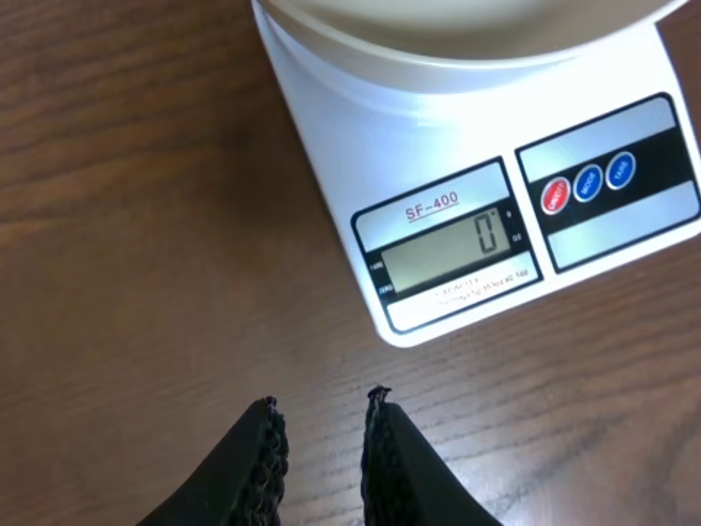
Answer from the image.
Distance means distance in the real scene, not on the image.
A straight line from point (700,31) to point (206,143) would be 0.230 metres long.
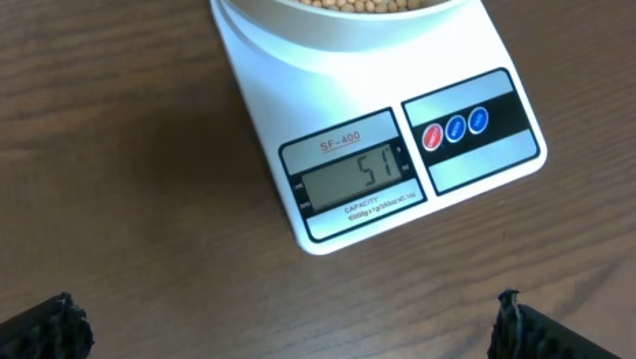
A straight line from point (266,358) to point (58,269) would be 0.121 metres long.
